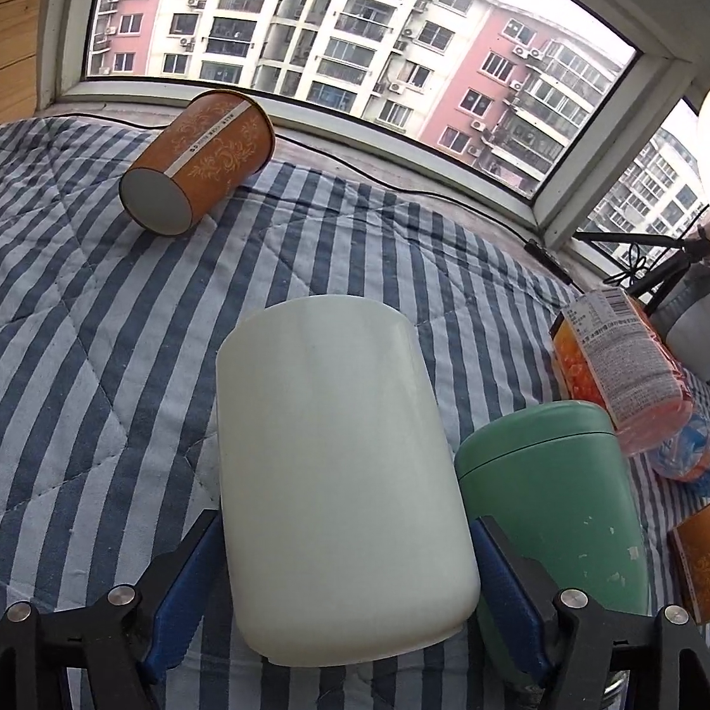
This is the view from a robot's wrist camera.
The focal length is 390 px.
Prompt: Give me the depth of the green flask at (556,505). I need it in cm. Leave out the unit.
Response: 11.5

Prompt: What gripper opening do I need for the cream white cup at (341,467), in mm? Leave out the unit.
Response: 61

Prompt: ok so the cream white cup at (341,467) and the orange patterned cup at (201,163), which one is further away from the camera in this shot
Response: orange patterned cup

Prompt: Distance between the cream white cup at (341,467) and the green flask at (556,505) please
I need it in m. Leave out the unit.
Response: 0.080

